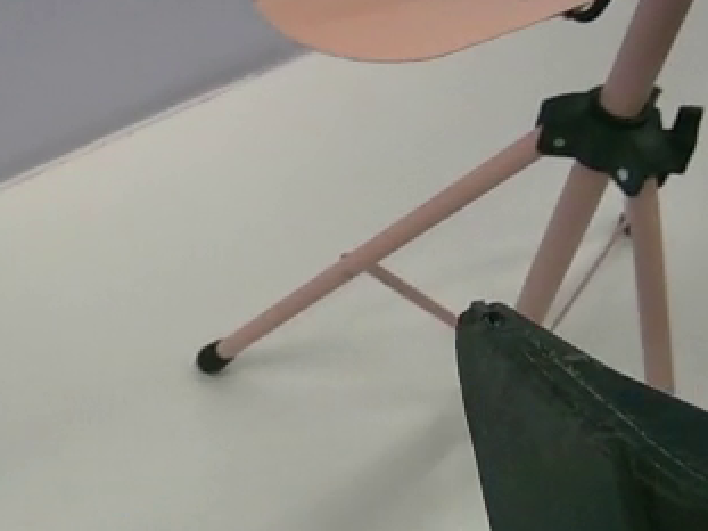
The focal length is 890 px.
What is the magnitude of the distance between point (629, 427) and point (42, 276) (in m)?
0.62

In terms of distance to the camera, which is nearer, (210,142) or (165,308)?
(165,308)

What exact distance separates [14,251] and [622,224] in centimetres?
47.5

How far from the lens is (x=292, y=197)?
28.34 inches

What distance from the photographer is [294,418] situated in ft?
2.00

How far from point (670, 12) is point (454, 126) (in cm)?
41.7

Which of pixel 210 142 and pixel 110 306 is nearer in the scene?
pixel 110 306

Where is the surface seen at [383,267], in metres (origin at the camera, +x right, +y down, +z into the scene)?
(0.020, 0.001, 0.668)

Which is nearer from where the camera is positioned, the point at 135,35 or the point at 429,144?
the point at 135,35

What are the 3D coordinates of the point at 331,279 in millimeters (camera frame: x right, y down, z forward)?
(-14, 8, 528)

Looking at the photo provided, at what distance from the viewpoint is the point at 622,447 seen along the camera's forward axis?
3.63 inches

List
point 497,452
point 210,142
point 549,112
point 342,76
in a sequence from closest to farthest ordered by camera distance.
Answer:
point 497,452 < point 549,112 < point 210,142 < point 342,76

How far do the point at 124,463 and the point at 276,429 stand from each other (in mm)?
103

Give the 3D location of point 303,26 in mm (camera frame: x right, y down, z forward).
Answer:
(-11, -53, 196)

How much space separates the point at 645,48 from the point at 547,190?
369mm

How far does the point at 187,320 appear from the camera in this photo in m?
0.64

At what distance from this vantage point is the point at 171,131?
0.75 metres

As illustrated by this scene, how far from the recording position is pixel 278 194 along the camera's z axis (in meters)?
0.72

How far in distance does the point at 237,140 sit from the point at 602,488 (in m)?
0.68

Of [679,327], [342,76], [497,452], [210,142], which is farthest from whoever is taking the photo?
[342,76]

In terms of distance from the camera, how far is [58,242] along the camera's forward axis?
0.68 metres

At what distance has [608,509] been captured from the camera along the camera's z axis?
0.10 m

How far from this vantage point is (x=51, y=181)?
0.71 m
